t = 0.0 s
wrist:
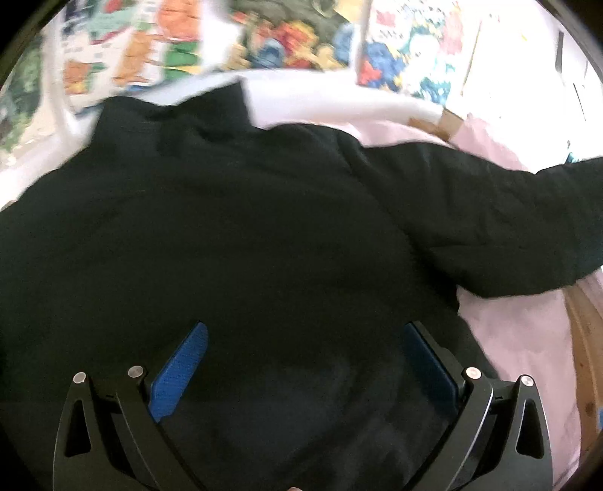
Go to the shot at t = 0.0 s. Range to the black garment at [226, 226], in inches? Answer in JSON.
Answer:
{"value_in": 6.8}
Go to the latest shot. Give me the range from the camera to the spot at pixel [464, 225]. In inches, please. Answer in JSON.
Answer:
{"value_in": 6.4}
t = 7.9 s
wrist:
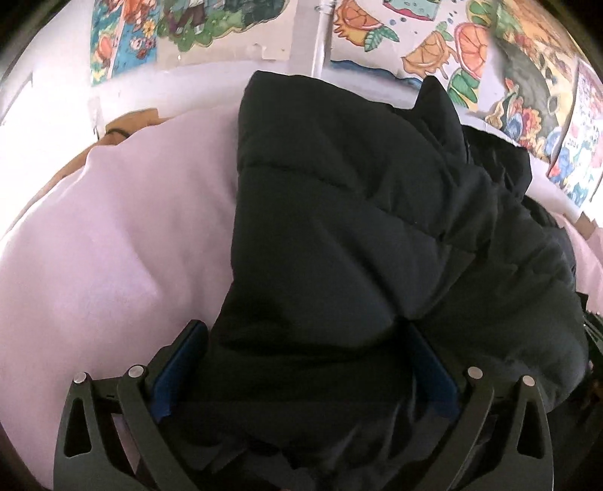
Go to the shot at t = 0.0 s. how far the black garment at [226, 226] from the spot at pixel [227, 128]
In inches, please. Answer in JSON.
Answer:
{"value_in": 4.9}
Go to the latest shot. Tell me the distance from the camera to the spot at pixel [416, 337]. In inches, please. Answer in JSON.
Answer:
{"value_in": 3.6}
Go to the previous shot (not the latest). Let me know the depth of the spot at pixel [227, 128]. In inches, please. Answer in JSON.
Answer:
{"value_in": 8.5}
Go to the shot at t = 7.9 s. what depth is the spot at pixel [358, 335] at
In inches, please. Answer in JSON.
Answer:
{"value_in": 3.8}
